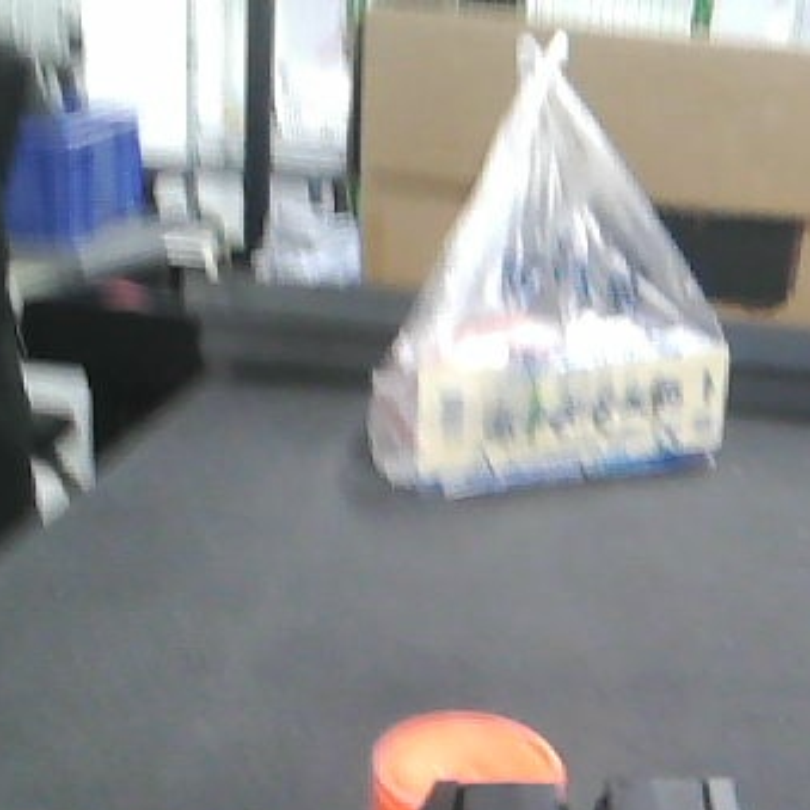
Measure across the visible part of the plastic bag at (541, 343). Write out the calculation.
Real span ≈ 22.8 cm
Opposite edges: (511, 105), (559, 477)
Span in pixels = √((559 − 511)² + (477 − 105)²) = 375 px
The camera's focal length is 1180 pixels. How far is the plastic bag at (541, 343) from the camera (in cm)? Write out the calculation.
Depth = focal length × real span ÷ span in pixels = 1180 × 22.8 ÷ 375 = 71.7 cm
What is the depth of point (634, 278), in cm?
76.2
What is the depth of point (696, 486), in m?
0.751
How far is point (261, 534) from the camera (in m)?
0.616
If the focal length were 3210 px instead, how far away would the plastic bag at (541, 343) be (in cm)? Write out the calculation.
Depth = focal length × real span ÷ span in pixels = 3210 × 22.8 ÷ 375 = 195.2 cm
